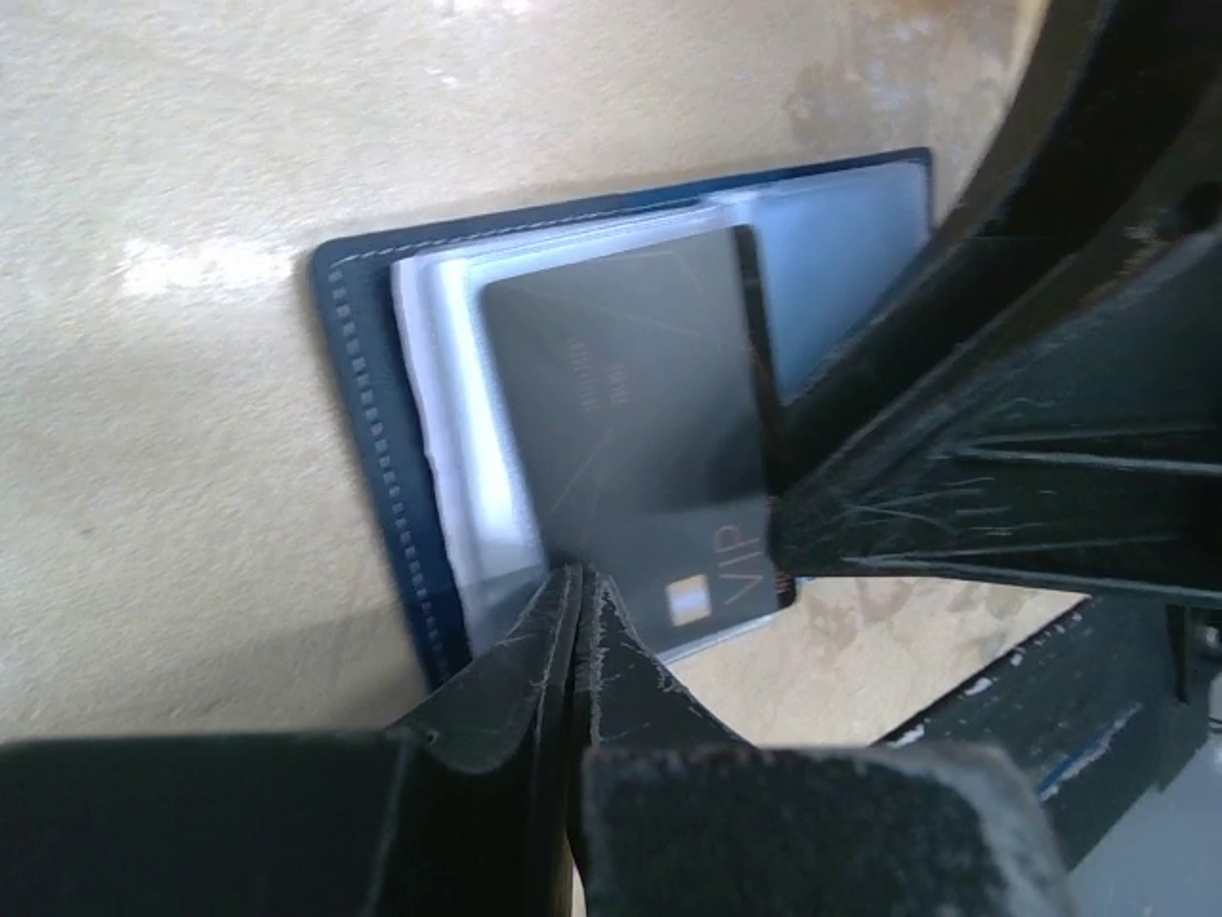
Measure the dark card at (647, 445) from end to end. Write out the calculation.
Physical size ≈ 8.2 cm
Opposite edges: (604, 258), (692, 638)
Apparent size = √((692 − 604)² + (638 − 258)²) = 390 px
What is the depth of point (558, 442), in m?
0.141
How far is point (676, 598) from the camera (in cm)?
15.9
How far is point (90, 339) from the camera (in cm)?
10.7
